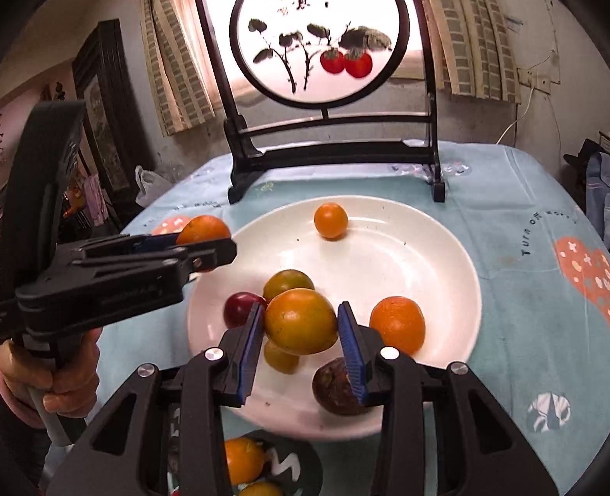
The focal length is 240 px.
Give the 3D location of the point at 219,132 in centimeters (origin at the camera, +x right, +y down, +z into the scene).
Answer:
(-43.8, -59.6, 106.9)

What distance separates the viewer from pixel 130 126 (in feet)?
3.42

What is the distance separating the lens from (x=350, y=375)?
8.4 centimetres

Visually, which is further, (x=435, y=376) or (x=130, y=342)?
(x=130, y=342)

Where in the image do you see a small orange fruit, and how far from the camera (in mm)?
[330,220], 251 mm

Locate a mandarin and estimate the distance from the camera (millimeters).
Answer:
(398, 325), 131 millimeters

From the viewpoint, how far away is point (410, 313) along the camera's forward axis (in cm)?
13.3

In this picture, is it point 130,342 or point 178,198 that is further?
point 178,198

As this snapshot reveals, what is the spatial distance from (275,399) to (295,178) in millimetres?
359

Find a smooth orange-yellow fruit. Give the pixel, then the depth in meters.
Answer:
(301,319), 0.109 meters

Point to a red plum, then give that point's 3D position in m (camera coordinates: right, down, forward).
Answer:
[240,309], at (-0.049, 0.047, 0.172)

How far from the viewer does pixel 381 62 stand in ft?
0.77

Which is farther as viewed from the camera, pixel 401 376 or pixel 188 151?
pixel 188 151

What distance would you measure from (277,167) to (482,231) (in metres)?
0.35

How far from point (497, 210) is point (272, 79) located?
0.40m

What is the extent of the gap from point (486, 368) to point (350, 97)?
1.181ft

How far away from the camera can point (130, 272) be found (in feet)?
0.25

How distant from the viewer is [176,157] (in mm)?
1252

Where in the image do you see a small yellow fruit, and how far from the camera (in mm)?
[281, 360], 151 mm

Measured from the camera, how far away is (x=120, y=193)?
4.253ft

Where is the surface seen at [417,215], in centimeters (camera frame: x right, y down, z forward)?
(11.9, -3.5, 23.1)

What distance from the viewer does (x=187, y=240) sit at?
0.15 m
